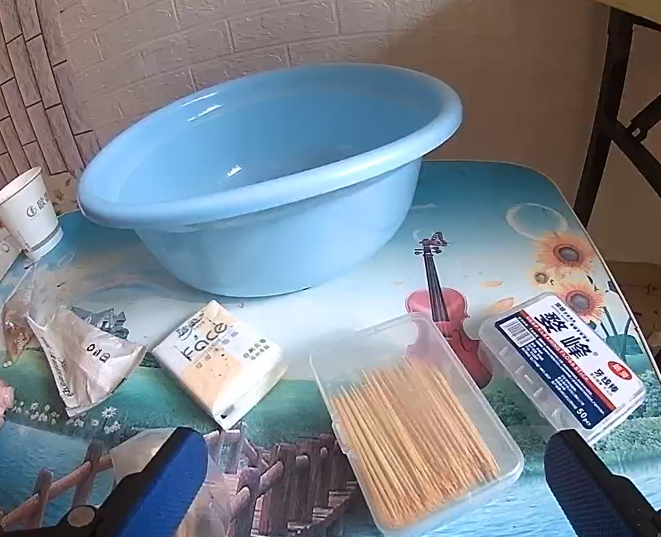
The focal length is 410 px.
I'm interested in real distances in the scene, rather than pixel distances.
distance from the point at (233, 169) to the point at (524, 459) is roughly 32 centimetres
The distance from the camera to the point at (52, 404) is 21 centimetres.
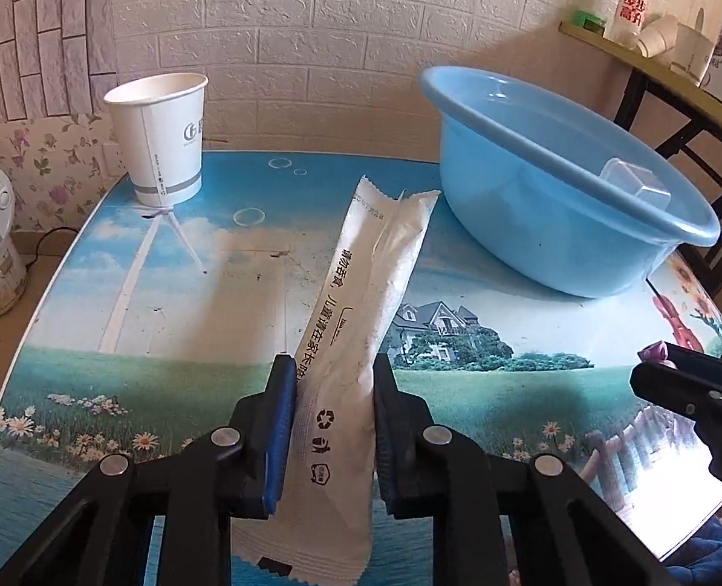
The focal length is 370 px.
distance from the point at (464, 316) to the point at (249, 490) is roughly 16 centimetres
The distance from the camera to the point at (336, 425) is 10 centimetres.
